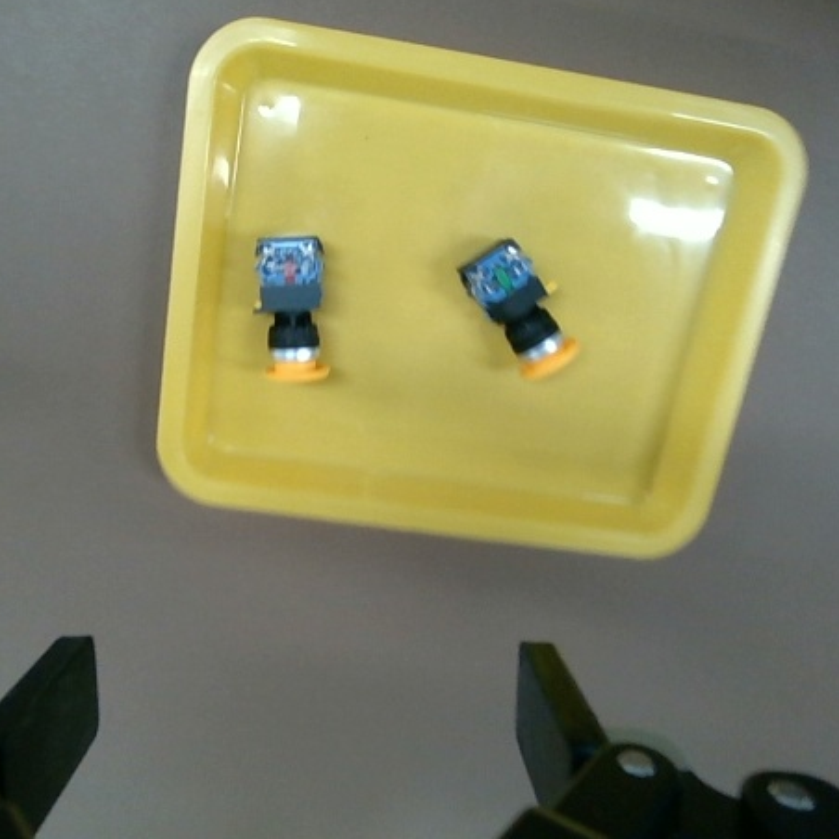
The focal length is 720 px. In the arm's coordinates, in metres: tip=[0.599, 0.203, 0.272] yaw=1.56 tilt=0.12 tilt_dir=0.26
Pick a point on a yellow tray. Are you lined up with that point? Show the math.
Yellow tray: at (413, 507)
Going straight down, the gripper lands at: (324, 390)
Offset right in the image ≈ 0.053 m
Offset up in the image ≈ -0.070 m
Image right, in the arm's axes = (cos(yaw), sin(yaw)) = (cos(1.56), sin(1.56)) = (0.011, 1.000)
Image up, in the arm's axes = (-sin(yaw), cos(yaw)) = (-1.000, 0.011)
Move = offset right × image right + offset up × image up = 0.053 × (0.011, 1.000) + (-0.070) × (-1.000, 0.011) = (0.071, 0.052) m
New position = tip + move = (0.599, 0.203) + (0.071, 0.052) = (0.670, 0.255) m
Length of the move = √(0.071² + 0.052²) = 0.088 m
Lined up (within 0.02 m)? 0.088 ≥ 0.02, so no
